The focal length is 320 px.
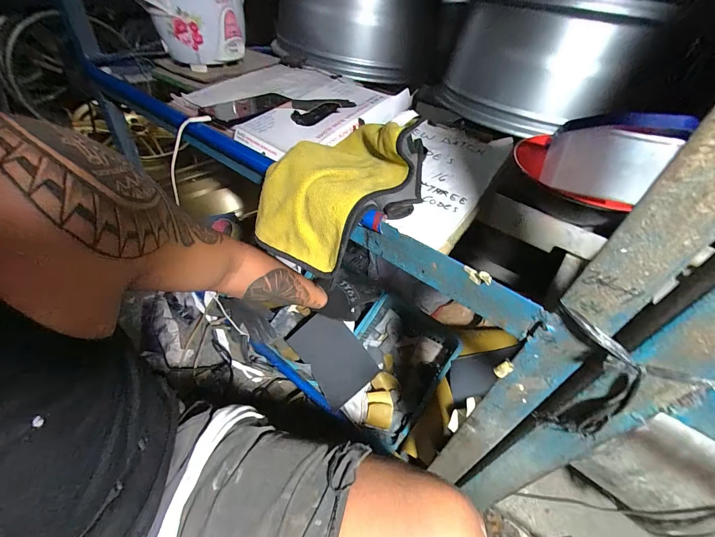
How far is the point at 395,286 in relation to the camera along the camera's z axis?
1231mm

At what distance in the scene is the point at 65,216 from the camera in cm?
16.3

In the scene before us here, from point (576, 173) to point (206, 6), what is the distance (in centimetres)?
72.1

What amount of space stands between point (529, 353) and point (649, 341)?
0.095 m

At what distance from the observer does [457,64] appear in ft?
2.295

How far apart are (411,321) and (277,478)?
550mm

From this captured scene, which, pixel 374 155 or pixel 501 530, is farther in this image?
pixel 501 530

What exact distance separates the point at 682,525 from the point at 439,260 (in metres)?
0.589

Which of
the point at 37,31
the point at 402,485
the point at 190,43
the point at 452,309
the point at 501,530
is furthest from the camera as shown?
the point at 37,31

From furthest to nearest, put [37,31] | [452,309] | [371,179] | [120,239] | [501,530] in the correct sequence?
[37,31] → [452,309] → [501,530] → [371,179] → [120,239]

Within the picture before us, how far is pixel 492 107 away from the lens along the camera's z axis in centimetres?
68.3

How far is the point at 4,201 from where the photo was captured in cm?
14.8

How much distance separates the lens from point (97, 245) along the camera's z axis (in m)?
0.182

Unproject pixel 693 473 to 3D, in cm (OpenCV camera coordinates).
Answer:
(48.5, 29.6, 46.0)

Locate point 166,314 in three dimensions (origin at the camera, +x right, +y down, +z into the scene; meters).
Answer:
(-0.621, 0.150, 1.032)

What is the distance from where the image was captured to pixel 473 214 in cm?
42.0

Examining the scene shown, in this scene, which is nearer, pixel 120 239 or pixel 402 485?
pixel 120 239

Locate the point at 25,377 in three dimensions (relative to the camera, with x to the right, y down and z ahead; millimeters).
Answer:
(-170, 56, 163)

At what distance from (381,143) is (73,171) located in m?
0.318

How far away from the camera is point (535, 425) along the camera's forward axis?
0.350 metres

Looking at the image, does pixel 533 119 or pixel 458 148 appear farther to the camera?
pixel 533 119

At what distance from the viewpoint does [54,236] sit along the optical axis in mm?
162

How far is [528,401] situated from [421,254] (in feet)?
0.645
